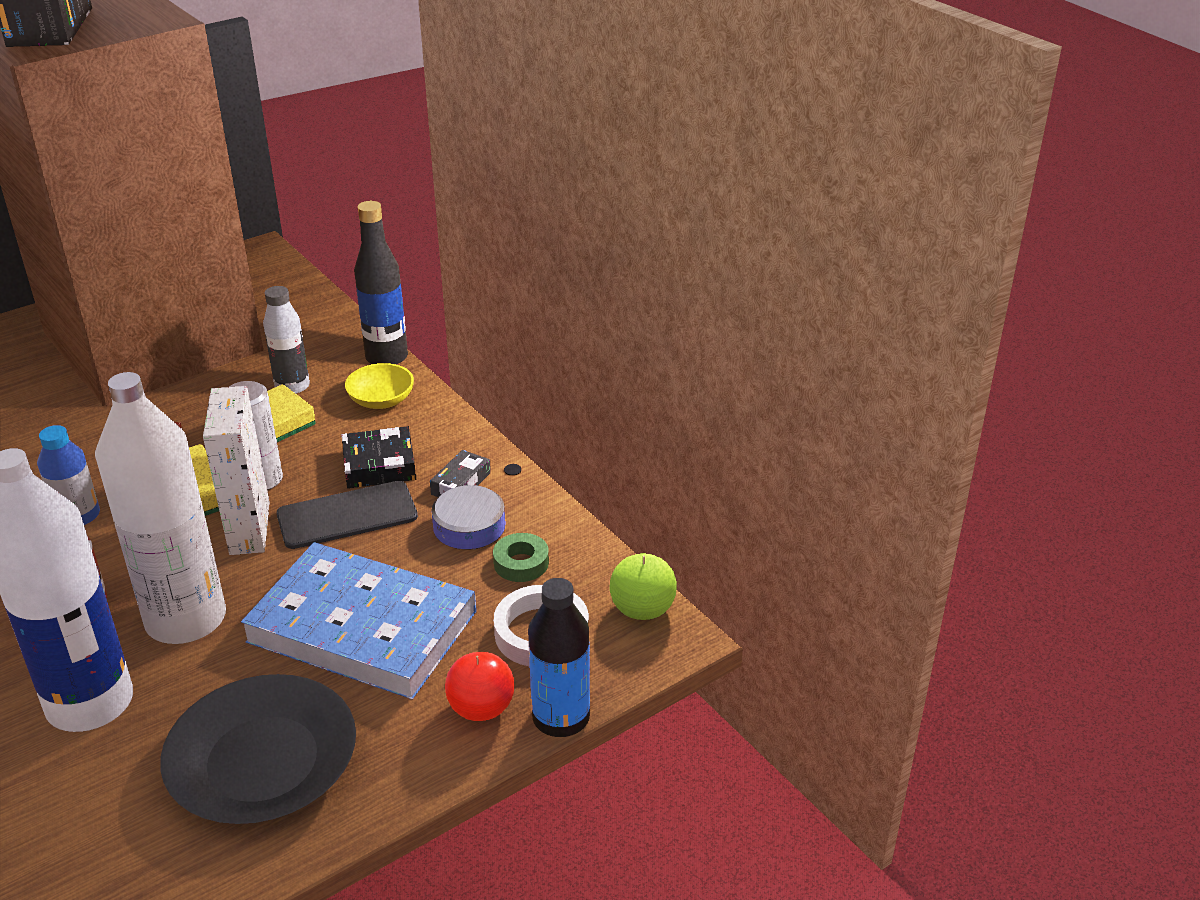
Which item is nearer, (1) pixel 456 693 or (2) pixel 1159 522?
(1) pixel 456 693

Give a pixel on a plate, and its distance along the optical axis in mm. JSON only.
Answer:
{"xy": [258, 749], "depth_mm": 1328}

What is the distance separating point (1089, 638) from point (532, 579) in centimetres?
123.6

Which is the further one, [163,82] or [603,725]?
[163,82]

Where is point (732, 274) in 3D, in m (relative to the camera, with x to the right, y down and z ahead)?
(0.171, -0.226, 1.737)

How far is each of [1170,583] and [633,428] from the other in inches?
42.39

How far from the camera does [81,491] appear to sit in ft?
5.194

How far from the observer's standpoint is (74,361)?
184.7 centimetres

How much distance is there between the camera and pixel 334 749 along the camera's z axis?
4.318 ft

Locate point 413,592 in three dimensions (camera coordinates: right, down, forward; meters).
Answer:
(-0.203, 0.155, 1.467)

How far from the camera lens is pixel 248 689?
4.500ft

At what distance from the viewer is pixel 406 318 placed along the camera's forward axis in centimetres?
317.6

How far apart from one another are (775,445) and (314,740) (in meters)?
0.750

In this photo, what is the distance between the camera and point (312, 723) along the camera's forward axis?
4.430ft

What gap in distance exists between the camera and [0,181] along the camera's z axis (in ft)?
5.908

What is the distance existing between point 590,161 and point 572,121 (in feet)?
0.205

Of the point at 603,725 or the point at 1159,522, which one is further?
the point at 1159,522

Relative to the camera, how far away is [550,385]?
7.445 feet
